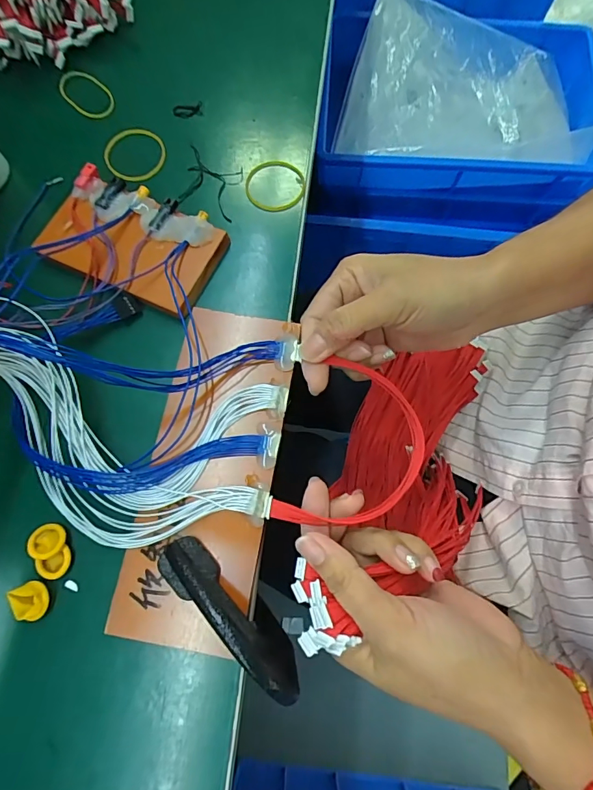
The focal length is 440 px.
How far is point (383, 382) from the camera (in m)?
0.261
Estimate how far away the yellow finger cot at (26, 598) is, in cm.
24.3
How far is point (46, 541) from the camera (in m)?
0.250
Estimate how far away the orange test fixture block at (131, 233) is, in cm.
30.2
